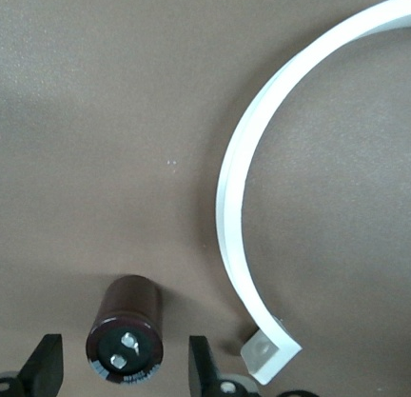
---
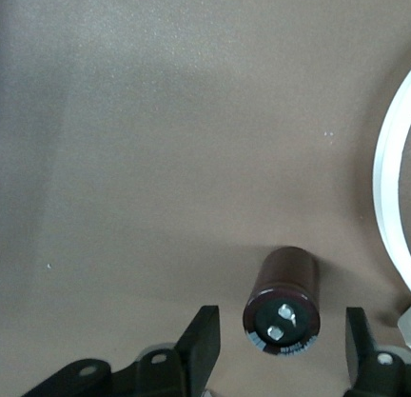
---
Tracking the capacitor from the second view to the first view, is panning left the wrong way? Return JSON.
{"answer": "no"}

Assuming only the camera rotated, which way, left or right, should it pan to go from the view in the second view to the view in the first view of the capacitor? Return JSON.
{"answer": "right"}

